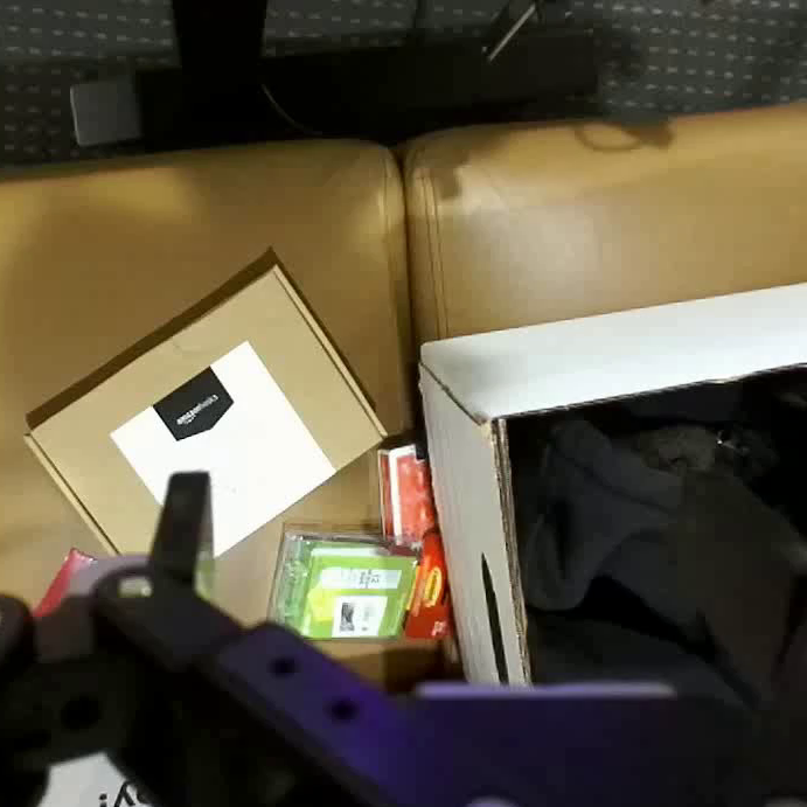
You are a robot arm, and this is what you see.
Q: Find the true width of the green packet at [345, 576].
A: 0.114 m
Q: Before I do anything, I need to know how wide the box at [230, 398] is.
A: 0.230 m
